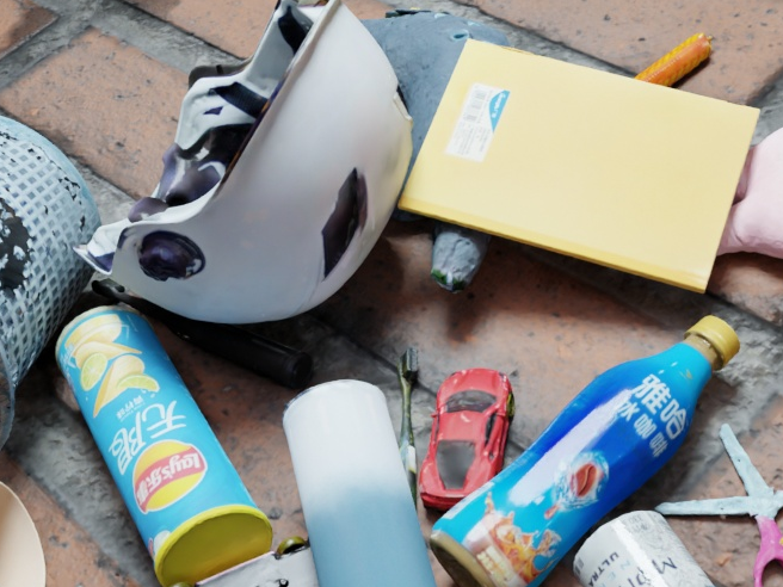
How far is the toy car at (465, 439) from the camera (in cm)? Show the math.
Opposite edges: (478, 367), (444, 511)
True size parallel to the image plane ≈ 9.2 cm
Size in the image = √((478 - 444)² + (511 - 367)²) = 148 px
Focal length ≈ 1100 px
Depth = focal length × true size / size in the image = 1100 × 9.2 / 148 = 68.4 cm
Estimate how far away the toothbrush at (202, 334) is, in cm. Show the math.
Opposite edges: (93, 290), (312, 376)
True size parallel to the image plane ≈ 16.9 cm
Size in the image = √((312 - 93)² + (376 - 290)²) = 235 px
Depth = focal length × true size / size in the image = 1100 × 16.9 / 235 = 79.1 cm
